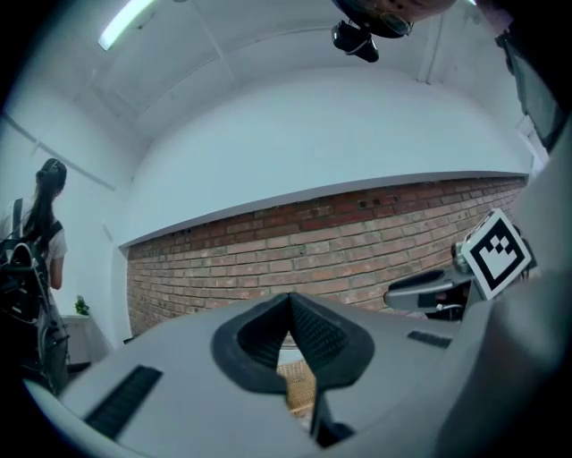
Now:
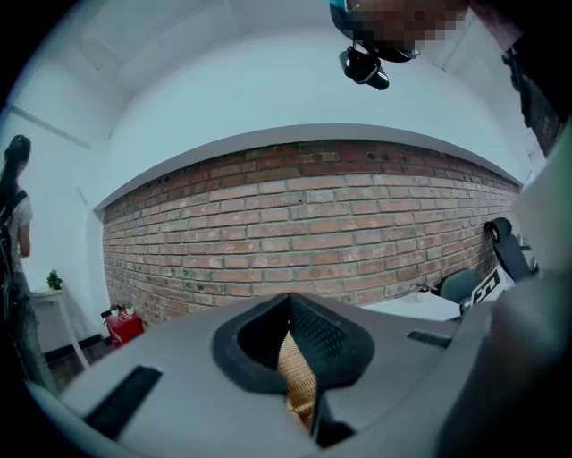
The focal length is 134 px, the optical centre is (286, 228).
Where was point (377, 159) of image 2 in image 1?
[369, 206]
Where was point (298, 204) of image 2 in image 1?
[299, 256]
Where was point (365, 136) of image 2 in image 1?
[354, 189]
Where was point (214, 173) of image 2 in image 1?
[229, 230]
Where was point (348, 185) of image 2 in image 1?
[342, 235]
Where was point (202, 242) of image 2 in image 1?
[222, 288]
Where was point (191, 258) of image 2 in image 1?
[212, 301]
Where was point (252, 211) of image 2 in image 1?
[262, 263]
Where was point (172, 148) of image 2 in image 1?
[193, 210]
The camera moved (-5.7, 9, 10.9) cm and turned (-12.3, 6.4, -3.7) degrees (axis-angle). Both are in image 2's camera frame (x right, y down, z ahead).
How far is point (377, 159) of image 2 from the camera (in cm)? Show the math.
In image 1: (369, 206)
Lens distortion: too large to triangulate
Estimated depth ≈ 48.8 cm
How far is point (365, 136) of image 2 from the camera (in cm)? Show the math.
In image 1: (354, 189)
Lens distortion: too large to triangulate
Estimated depth ≈ 43.2 cm
